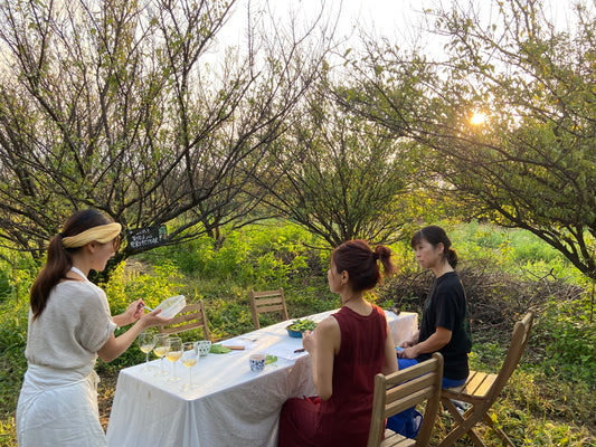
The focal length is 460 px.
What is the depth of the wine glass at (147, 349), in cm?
276.2
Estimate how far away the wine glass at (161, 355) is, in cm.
275.4
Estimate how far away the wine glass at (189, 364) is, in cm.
280.1
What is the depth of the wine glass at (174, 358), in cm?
272.1
